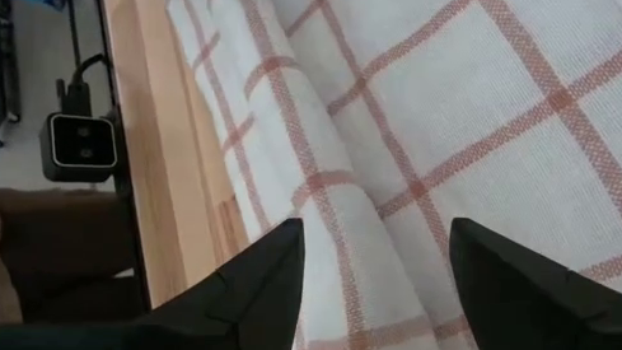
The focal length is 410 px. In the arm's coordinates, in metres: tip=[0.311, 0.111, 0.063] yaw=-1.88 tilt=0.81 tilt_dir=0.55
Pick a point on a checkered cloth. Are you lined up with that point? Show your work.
Checkered cloth: at (495, 79)
Spot straight below the gripper: (481, 233)
Gap right in the picture ≈ 0.010 m
Gap up in the picture ≈ 0.060 m
Picture right, in the arm's axes = (cos(yaw), sin(yaw)) = (cos(-1.88), sin(-1.88)) = (-0.304, -0.953)
Picture up, in the arm's axes = (-sin(yaw), cos(yaw)) = (0.953, -0.304)
Move = gap right * picture right + gap up * picture up = 0.010 * (-0.304, -0.953) + 0.060 * (0.953, -0.304) = (0.054, -0.028) m
New position = tip + move = (0.311, 0.111) + (0.054, -0.028) = (0.365, 0.083) m
Distance to move = sqrt(0.054^2 + (-0.028)^2) = 0.061 m
Lined up (within 0.02 m)? 0.061 >= 0.02, so no
